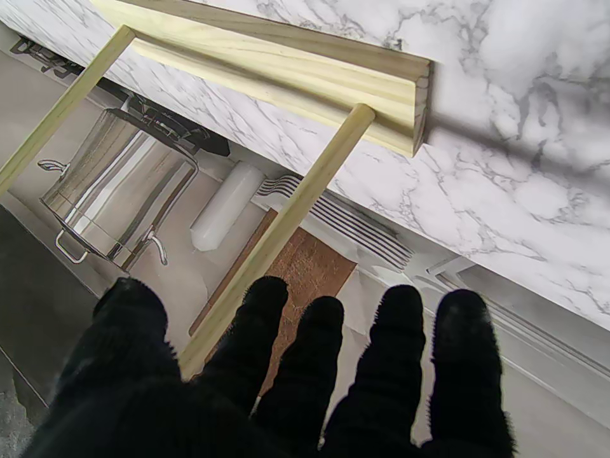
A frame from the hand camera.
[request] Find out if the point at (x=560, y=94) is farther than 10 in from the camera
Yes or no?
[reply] No
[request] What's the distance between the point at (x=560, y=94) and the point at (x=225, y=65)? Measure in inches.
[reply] About 9 in
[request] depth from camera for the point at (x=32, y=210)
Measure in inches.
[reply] About 25 in
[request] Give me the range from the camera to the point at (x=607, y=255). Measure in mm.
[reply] About 260 mm
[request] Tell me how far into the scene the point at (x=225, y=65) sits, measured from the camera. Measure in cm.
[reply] About 29 cm
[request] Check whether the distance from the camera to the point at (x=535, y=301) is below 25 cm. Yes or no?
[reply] No
